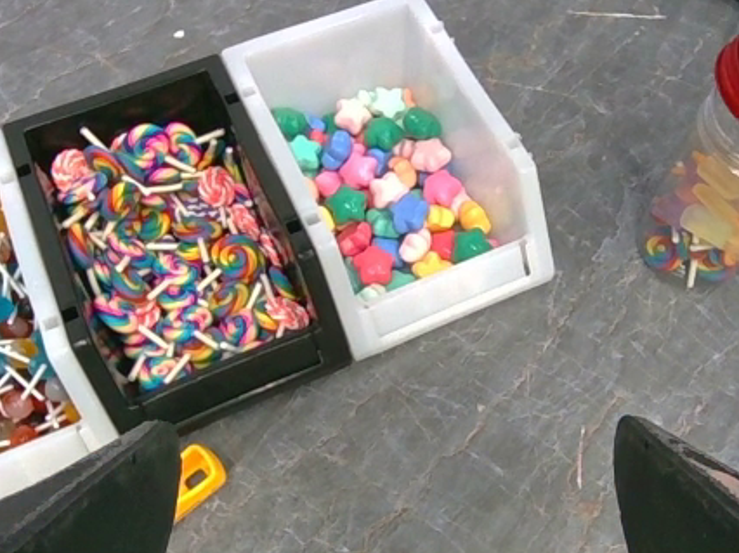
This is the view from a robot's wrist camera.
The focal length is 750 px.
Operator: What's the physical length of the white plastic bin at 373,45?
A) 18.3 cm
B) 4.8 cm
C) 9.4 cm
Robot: A) 18.3 cm
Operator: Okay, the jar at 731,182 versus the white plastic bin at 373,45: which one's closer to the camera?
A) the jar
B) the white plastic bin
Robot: A) the jar
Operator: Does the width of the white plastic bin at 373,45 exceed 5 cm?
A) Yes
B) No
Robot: A) Yes
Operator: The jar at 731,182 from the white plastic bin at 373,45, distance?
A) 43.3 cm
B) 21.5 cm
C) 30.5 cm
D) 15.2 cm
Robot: B) 21.5 cm
